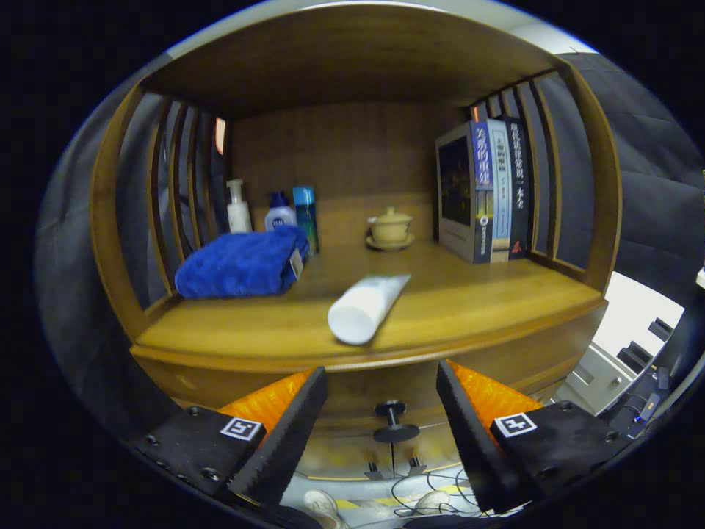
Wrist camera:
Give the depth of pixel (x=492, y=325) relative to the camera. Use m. 0.174 m
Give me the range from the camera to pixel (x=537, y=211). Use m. 0.284 m
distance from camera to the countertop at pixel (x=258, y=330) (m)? 0.207 m
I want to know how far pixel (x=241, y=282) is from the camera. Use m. 0.267 m
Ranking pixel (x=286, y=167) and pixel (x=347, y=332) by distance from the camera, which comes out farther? Pixel (x=286, y=167)
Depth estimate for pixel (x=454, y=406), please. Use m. 0.088 m
